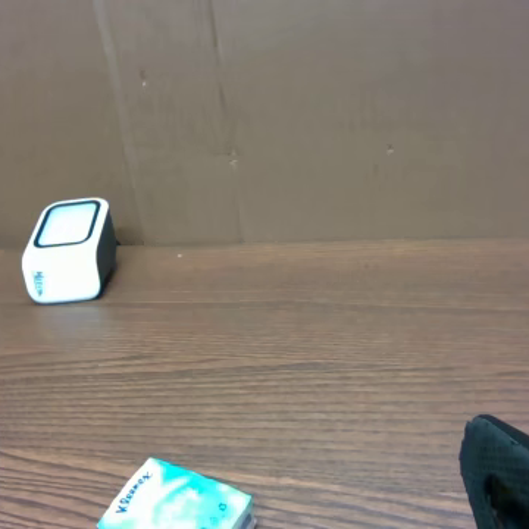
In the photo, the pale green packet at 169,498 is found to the left of the gripper.
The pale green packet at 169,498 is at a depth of 26.5 centimeters.
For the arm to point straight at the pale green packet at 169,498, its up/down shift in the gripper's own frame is 15.9 centimeters down.
